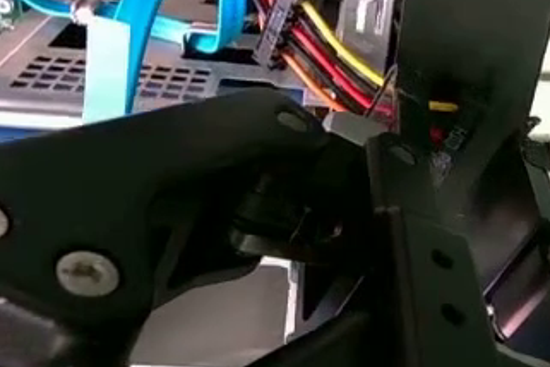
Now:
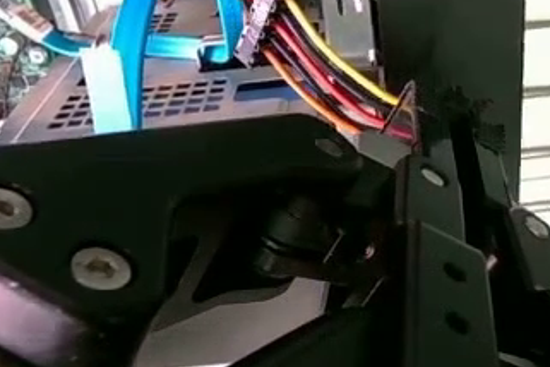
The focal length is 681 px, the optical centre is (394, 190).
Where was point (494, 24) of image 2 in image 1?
[507, 72]
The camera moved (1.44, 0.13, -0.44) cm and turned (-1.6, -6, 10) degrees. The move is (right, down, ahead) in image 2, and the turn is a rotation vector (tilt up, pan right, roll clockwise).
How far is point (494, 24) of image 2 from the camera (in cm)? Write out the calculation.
In image 1: (507, 72)
Lens distortion: small
With the camera's turn undone = (507, 72) rotated by (1.6, 6, -10) degrees = (558, 25)
Disparity in x = 558 − 494 = 64 px
Pixels from centre = 558 − 394 = 164 px
Depth = (focal length × move right − pixels from centre × move ahead) ÷ disparity = (681 × 1.44 − 164 × (-0.44)) ÷ 64 = (980.64 − (-72.16)) ÷ 64 = 1052.8 ÷ 64 = 16.4 cm
